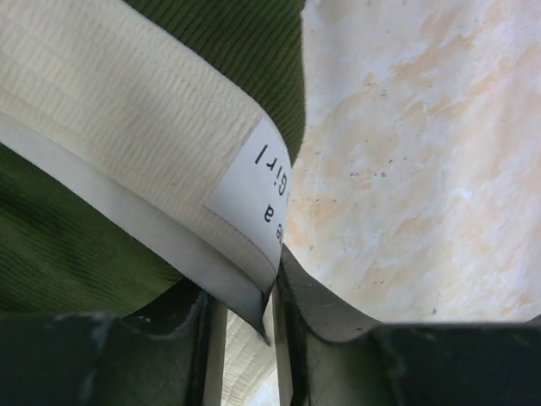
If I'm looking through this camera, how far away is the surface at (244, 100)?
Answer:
9.2 centimetres
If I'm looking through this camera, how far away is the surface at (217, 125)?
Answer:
9.0 centimetres
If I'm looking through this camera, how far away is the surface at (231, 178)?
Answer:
9.3 centimetres
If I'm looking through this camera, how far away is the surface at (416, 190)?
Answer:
22.0 centimetres
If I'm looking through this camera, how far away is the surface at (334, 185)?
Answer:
18.9 centimetres
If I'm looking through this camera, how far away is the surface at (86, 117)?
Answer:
8.5 centimetres
